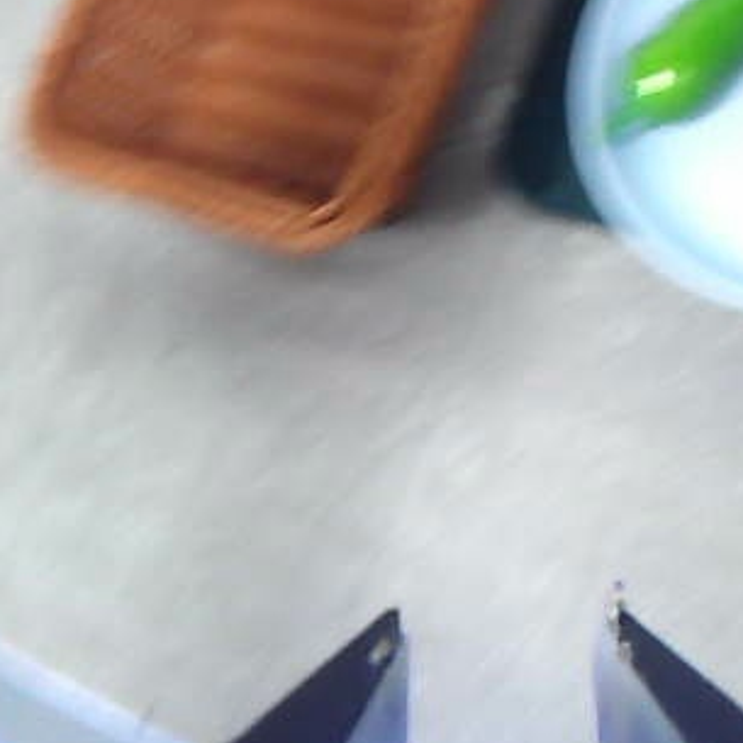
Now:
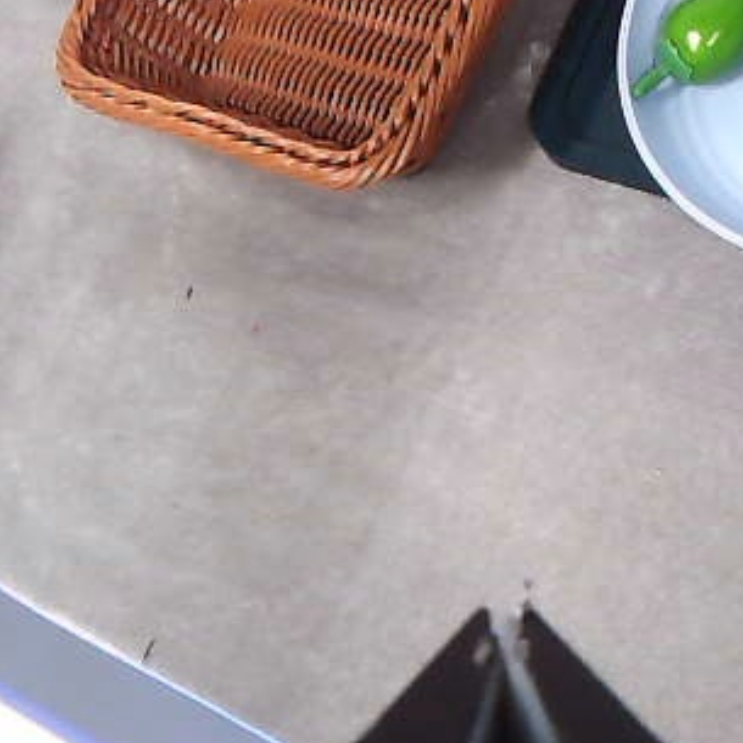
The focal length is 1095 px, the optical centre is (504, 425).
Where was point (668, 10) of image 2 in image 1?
[632, 51]
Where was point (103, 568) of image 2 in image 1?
[95, 640]
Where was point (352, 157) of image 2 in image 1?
[320, 214]
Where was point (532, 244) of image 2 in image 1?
[510, 292]
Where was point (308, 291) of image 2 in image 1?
[287, 348]
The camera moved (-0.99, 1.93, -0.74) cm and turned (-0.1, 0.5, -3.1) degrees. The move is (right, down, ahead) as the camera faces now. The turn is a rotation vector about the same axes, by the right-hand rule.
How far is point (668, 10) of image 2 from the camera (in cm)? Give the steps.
Same point in image 1: (632, 51)
Lens distortion: small
With the camera's turn undone = (632, 51) rotated by (0.1, -0.5, 3.1) degrees = (642, 56)
Shift in y = 56 − 10 = 46 px
Pixels from centre = 56 − 425 = -369 px
Depth = (focal length × move down − pixels from centre × move ahead) / shift = (1095 × 1.93 − (-369) × (-0.74)) / 46 = (2113.35 − 273.06) / 46 = 1840.29 / 46 = 40.0 cm
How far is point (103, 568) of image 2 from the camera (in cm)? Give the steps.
Same point in image 1: (95, 640)
Lens distortion: small
With the camera's turn undone = (95, 640) rotated by (0.1, -0.5, 3.1) degrees = (73, 616)
Shift in y = 616 − 568 = 48 px
Pixels from centre = 616 − 425 = 191 px
Depth = (focal length × move down − pixels from centre × move ahead) / shift = (1095 × 1.93 − 191 × (-0.74)) / 48 = (2113.35 − (-141.34)) / 48 = 2254.69 / 48 = 47.0 cm
